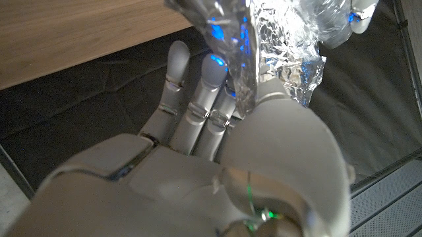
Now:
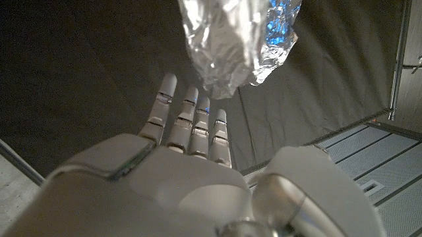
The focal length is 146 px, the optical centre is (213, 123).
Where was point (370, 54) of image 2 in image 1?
[385, 96]
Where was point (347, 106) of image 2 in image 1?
[376, 148]
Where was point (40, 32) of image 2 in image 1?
[98, 121]
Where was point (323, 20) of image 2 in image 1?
[327, 75]
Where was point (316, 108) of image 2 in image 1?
[341, 154]
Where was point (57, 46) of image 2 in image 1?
[109, 129]
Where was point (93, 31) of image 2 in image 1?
[136, 115]
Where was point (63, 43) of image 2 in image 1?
[113, 126]
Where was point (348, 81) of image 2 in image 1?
[369, 124]
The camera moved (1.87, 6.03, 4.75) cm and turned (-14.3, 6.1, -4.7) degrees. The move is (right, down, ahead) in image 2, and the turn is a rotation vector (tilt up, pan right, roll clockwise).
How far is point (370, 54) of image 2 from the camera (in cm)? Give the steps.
In image 1: (385, 96)
Lens distortion: small, but non-square pixels can throw off triangulation
Depth ~ 65.9 cm
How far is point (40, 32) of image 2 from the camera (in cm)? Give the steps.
In image 1: (98, 121)
Lens distortion: small, but non-square pixels can throw off triangulation
Depth ~ 36.5 cm
